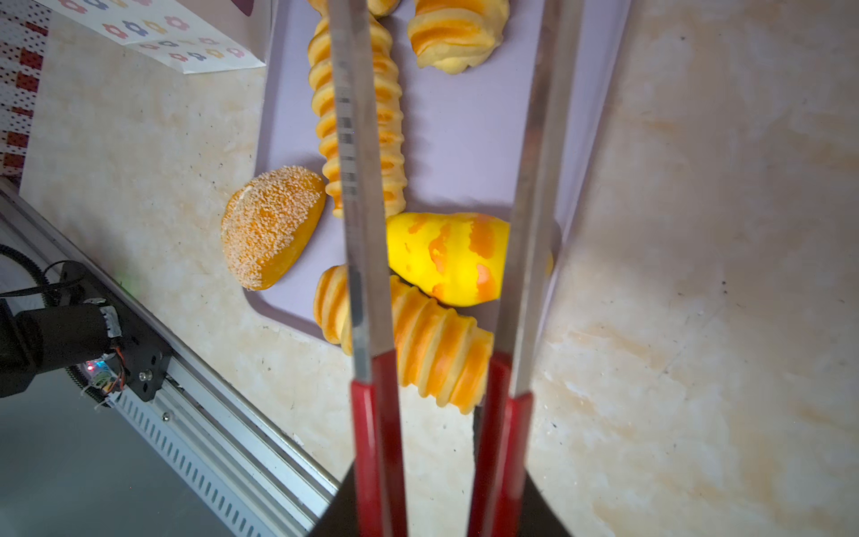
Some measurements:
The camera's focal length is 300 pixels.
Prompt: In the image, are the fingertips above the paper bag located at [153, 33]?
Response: no

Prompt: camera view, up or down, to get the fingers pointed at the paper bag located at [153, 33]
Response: up

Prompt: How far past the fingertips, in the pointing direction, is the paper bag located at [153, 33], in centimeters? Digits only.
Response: 22.8

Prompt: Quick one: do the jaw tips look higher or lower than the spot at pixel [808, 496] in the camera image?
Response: higher

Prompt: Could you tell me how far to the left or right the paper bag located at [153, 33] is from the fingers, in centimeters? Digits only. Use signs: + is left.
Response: 21.9

